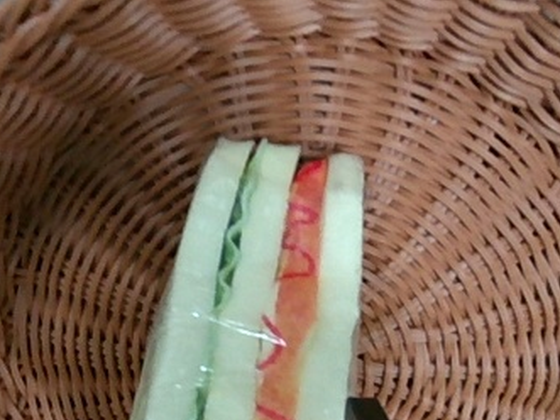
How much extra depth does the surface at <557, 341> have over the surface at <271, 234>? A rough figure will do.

6cm

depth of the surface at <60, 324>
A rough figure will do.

24cm

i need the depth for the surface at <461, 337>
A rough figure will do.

24cm

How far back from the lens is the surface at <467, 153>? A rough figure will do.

23cm

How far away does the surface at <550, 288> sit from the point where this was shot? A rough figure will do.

24cm

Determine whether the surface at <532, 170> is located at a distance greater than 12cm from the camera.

yes

